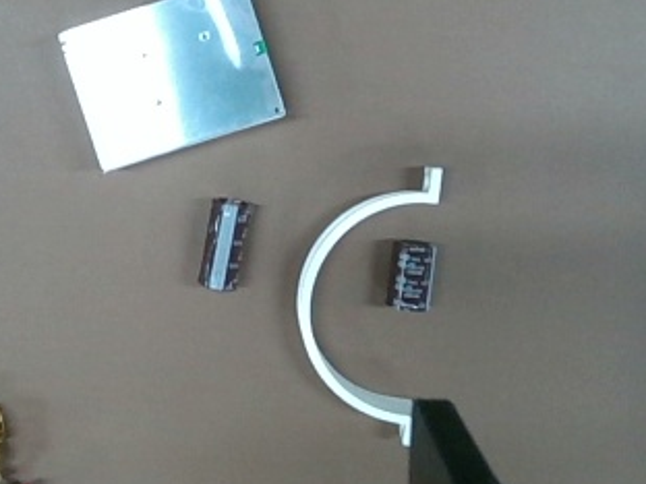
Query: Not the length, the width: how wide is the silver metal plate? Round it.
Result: For the silver metal plate, the width is 13 cm.
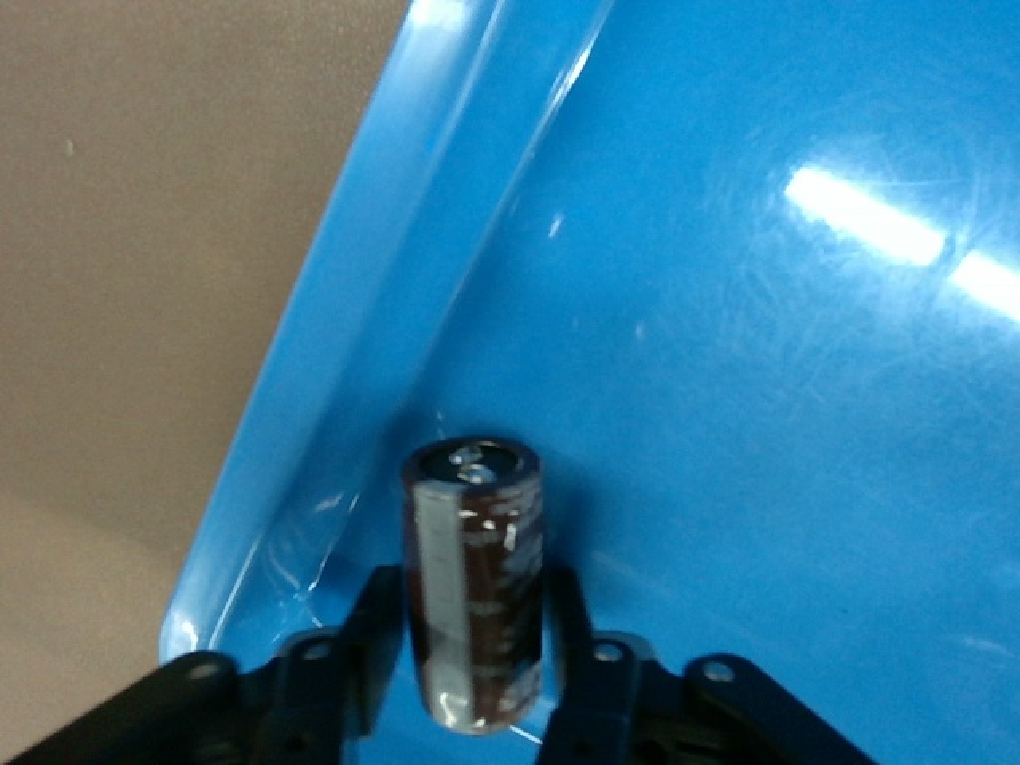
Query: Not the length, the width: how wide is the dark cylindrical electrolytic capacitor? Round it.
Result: For the dark cylindrical electrolytic capacitor, the width is 3 cm.
